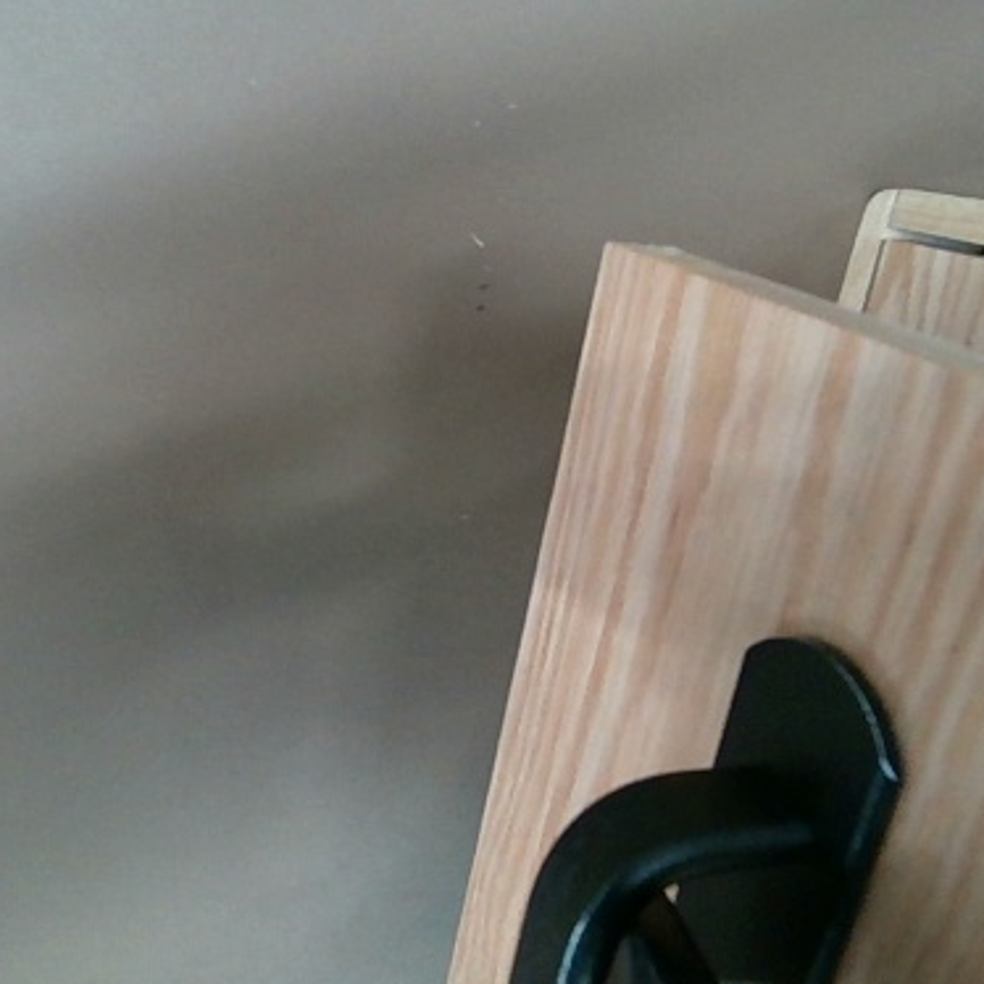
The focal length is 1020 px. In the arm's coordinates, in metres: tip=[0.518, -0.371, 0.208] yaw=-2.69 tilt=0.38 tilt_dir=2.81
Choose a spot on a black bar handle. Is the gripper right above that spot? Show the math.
Black bar handle: pixel (601, 901)
Spot straight below the gripper: (152, 409)
Offset right in the picture ≈ 0.034 m
Offset up in the picture ≈ 0.012 m, after correcting for the viewing angle (in raw pixels, the point is below the landing spot)
Picture right, in the arm's axes = (cos(yaw), sin(yaw)) = (cos(-2.69), sin(-2.69)) = (-0.900, -0.436)
Picture up, in the arm's axes = (-sin(yaw), cos(yaw)) = (0.436, -0.900)
Move = offset right * picture right + offset up * picture up = 0.034 * (-0.900, -0.436) + 0.012 * (0.436, -0.900) = (-0.025, -0.026) m
Goal = tip + move = (0.518, -0.371) + (-0.025, -0.026) = (0.493, -0.397) m
Distance to move = sqrt((-0.025)^2 + (-0.026)^2) = 0.036 m
Lined up (within 0.02 m)? 0.036 >= 0.02, so no
